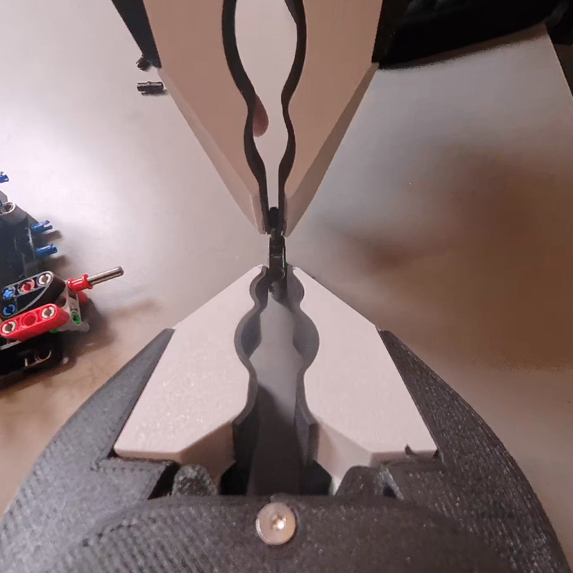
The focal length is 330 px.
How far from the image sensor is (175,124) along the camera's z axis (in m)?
0.205

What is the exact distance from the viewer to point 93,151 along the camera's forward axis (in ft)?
0.649

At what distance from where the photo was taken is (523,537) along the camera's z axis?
0.052 m

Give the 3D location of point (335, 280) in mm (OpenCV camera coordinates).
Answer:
(24, -3, 165)

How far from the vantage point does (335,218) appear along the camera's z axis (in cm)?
17.9

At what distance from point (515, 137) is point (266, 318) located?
181 mm

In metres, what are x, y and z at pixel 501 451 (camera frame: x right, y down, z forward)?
(0.042, 0.033, 0.064)

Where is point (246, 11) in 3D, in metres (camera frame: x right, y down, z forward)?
(-0.029, -0.199, 0.246)

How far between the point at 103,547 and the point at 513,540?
6.3 centimetres

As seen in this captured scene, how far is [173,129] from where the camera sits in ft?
0.670

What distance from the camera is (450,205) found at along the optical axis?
181mm

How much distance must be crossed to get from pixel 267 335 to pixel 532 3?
27.4 centimetres

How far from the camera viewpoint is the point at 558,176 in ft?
0.616

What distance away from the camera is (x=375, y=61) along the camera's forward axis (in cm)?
9.3

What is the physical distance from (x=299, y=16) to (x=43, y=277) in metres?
0.136

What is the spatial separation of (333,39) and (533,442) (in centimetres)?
16.5

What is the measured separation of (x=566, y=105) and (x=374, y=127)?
0.117 meters

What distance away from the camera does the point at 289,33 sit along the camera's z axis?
237mm
